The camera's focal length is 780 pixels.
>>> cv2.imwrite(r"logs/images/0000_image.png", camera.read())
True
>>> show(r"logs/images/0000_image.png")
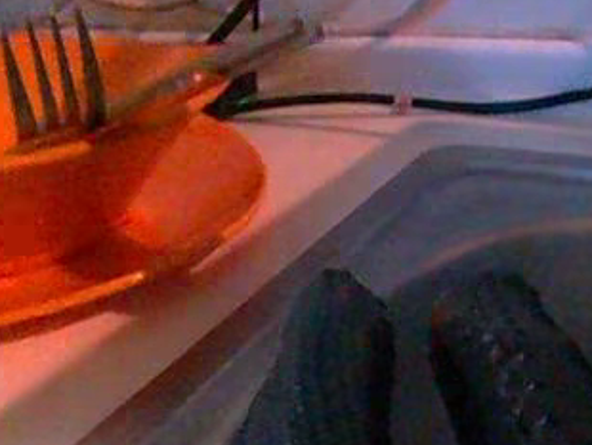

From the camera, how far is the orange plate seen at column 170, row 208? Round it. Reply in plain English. The orange plate seen at column 170, row 208 sits 12in from the camera.
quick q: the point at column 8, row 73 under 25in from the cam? yes
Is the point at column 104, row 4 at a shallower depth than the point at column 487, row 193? no
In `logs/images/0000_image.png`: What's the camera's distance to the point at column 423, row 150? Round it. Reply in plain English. Along the camera's viewing axis, the point at column 423, row 150 is 14in out.
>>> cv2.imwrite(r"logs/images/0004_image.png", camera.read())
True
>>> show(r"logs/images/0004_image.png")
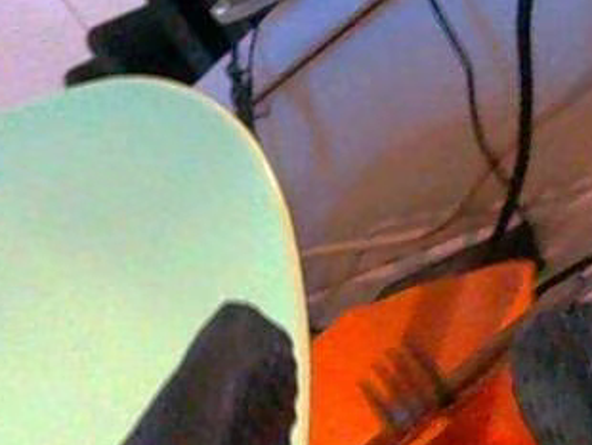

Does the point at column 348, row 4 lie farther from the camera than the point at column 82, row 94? yes
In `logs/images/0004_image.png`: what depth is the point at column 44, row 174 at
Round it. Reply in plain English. The camera is separated from the point at column 44, row 174 by 8in.
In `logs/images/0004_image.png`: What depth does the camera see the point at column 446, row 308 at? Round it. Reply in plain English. The camera is separated from the point at column 446, row 308 by 14in.
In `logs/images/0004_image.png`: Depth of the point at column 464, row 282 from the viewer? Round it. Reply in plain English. Along the camera's viewing axis, the point at column 464, row 282 is 14in out.
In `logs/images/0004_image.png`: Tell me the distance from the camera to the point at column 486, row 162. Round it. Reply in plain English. The point at column 486, row 162 lies at roughly 17in from the camera.
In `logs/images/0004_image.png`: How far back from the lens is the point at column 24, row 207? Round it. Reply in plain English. The distance from the camera to the point at column 24, row 207 comes out to 8in.
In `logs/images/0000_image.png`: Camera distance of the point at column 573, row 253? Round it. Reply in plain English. The point at column 573, row 253 has a depth from the camera of 11in.
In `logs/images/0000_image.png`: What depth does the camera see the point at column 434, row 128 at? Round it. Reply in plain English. The distance from the camera to the point at column 434, row 128 comes out to 15in.
